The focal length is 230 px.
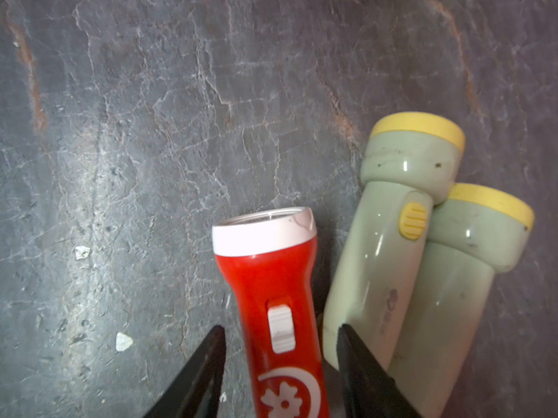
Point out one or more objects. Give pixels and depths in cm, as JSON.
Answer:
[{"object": "red flashlight", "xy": [269, 283], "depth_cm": 9.4}]

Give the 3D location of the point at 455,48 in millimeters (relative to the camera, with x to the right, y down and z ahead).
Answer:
(125, -107, 166)

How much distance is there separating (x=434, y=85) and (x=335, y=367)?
0.18 m

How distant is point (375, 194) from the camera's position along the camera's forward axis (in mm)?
114

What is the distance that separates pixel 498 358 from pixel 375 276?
0.14 meters

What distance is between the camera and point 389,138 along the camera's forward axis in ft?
0.37

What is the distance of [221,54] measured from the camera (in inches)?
5.37

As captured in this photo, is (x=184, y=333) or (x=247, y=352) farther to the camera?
(x=184, y=333)

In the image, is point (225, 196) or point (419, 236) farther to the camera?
point (225, 196)

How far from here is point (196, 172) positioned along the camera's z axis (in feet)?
0.43

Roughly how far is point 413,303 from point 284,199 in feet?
0.28

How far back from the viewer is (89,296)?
11.9cm

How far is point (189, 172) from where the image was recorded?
5.14 inches

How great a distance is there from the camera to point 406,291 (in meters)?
0.11

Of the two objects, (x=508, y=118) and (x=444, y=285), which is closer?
(x=444, y=285)

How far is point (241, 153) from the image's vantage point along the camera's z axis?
0.446ft

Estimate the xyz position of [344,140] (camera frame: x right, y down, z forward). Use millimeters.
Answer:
(41, -41, 148)

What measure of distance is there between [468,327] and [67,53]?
24.4cm
